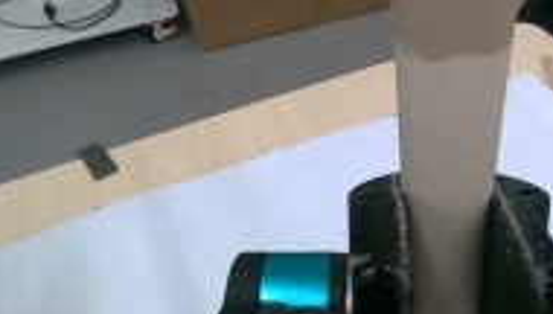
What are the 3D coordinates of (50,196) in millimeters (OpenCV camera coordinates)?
(-181, 34, 554)

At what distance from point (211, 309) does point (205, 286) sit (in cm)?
2.1

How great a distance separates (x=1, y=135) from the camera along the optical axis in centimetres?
180.6

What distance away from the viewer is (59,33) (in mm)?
2015

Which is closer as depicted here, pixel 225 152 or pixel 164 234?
pixel 164 234

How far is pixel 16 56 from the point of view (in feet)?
6.933

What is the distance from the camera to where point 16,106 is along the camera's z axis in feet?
6.269

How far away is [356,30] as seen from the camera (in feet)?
6.394

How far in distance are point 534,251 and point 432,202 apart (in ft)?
0.062

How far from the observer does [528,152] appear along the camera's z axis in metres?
0.469

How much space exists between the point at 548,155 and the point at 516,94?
85 millimetres

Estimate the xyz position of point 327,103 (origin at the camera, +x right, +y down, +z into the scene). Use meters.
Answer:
(0.049, -0.049, 0.586)

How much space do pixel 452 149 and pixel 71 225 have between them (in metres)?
0.450

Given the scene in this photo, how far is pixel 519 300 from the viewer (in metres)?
0.077

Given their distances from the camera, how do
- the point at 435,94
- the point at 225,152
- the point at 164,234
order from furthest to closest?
1. the point at 225,152
2. the point at 164,234
3. the point at 435,94

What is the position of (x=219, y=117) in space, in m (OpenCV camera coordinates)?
(-0.049, -0.035, 0.603)

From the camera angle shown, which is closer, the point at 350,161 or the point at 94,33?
the point at 350,161

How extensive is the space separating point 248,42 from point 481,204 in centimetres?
192.8

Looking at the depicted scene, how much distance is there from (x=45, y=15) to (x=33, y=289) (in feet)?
5.961

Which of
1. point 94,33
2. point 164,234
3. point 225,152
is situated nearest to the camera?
point 164,234

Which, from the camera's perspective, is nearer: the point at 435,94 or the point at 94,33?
the point at 435,94

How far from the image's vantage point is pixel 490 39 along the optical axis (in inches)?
3.15

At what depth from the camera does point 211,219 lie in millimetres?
477
